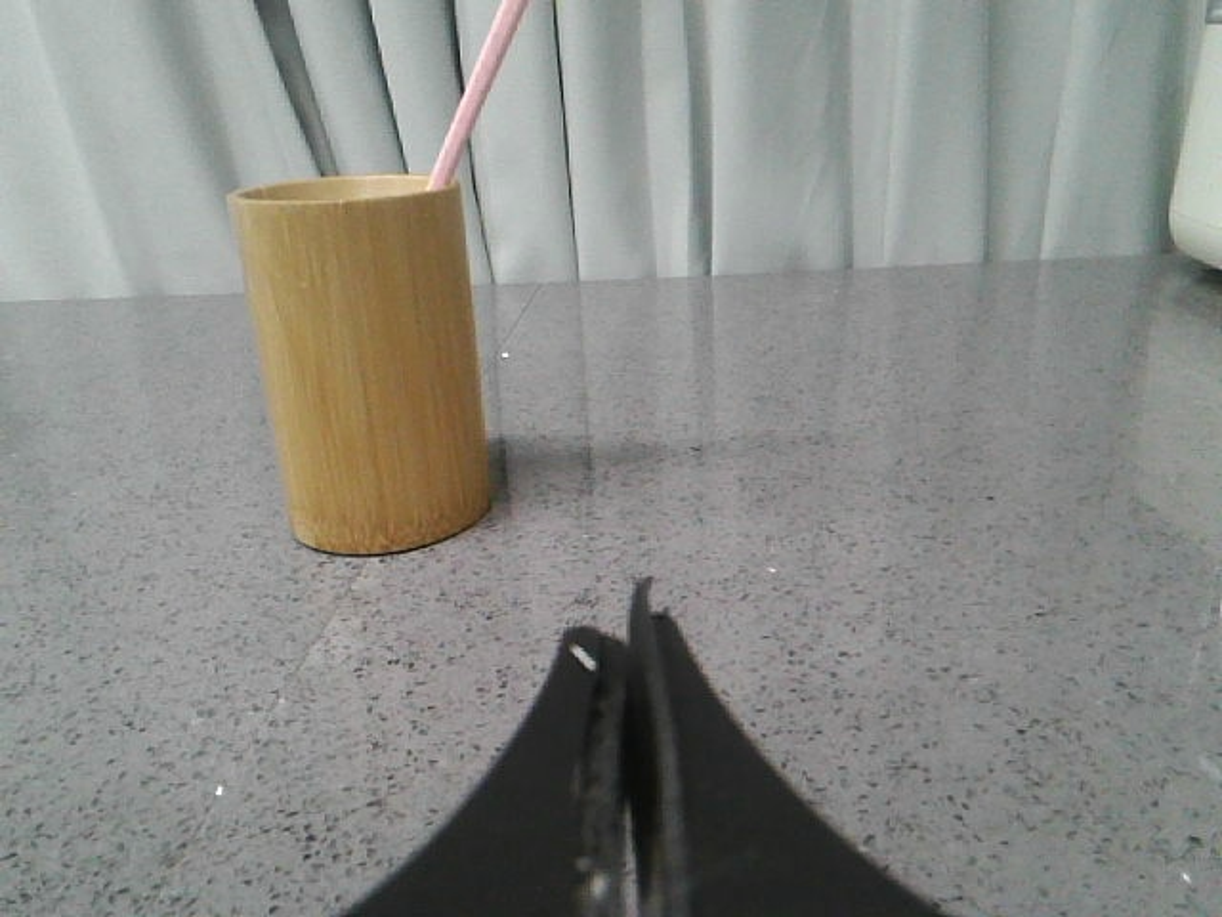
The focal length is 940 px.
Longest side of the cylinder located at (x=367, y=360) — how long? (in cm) 14.9 cm
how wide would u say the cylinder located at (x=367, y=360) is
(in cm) 7.7 cm
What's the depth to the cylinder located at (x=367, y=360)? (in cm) 32.7 cm
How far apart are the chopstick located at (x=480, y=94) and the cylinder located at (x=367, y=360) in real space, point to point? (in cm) 10.0 cm
